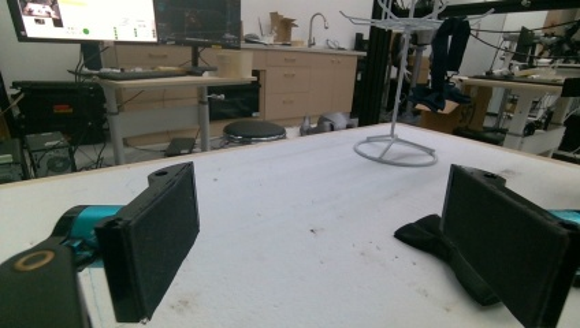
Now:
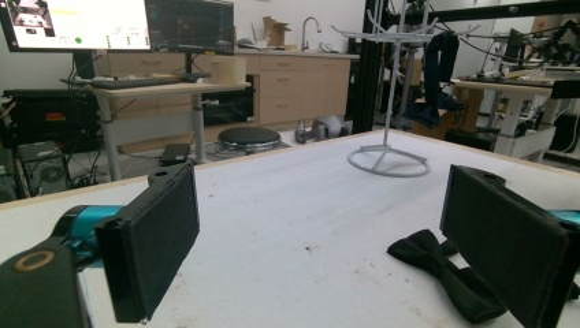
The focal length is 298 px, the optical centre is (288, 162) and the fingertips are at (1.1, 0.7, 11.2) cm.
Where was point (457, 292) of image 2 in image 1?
[465, 275]
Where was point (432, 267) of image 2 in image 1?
[440, 250]
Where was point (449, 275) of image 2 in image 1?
[458, 258]
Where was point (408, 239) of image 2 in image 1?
[415, 224]
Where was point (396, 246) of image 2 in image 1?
[403, 230]
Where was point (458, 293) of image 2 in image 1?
[467, 275]
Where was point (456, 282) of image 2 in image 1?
[465, 265]
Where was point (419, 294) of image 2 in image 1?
[426, 276]
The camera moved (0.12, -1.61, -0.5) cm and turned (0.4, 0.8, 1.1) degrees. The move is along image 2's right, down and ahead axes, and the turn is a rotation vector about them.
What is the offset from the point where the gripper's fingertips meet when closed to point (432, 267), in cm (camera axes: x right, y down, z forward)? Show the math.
Same point in image 1: (440, 250)
Lens distortion: small
Corrected for the turn = (440, 250) rotated by (-0.4, -0.8, -1.1) degrees = (437, 249)
Parallax in y = 249 − 267 = -18 px
Pixels from centre = 249 − 162 = 87 px
Depth = (focal length × move down − pixels from centre × move ahead) / parallax = (298 × (-1.61) − 87 × (-0.5)) / (-18) = (-479.78 − (-43.5)) / (-18) = -436.28 / (-18) = 24.2 cm
Right of the camera = (x − centre x) × depth / focal length = (432 − 288) × 24.2 / 298 = 11.7 cm
Down from the camera = (y − centre y) × depth / focal length = (267 − 162) × 24.2 / 298 = 8.5 cm
From the fingertips = (right, down, depth) − fingertips = (11.7, 8.5, 24.2) − (1.1, 0.7, 11.2) = (10.6, 7.8, 13.0) cm
Between the fingers? no
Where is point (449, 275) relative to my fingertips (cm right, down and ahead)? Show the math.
Same point in image 1: (458, 258)
Lens distortion: small
Corrected for the turn = (458, 258) rotated by (-0.4, -0.8, -1.1) degrees = (455, 256)
Parallax in y = 256 − 275 = -19 px
Pixels from centre = 256 − 162 = 94 px
Depth = (focal length × move down − pixels from centre × move ahead) / parallax = (298 × (-1.61) − 94 × (-0.5)) / (-19) = (-479.78 − (-47)) / (-19) = -432.78 / (-19) = 22.8 cm
Right of the camera ≈ 12.4 cm
Down from the camera ≈ 8.8 cm
From the fingertips = (right, down, depth) − fingertips = (12.4, 8.8, 22.8) − (1.1, 0.7, 11.2) = (11.3, 8.1, 11.6) cm
Between the fingers? no
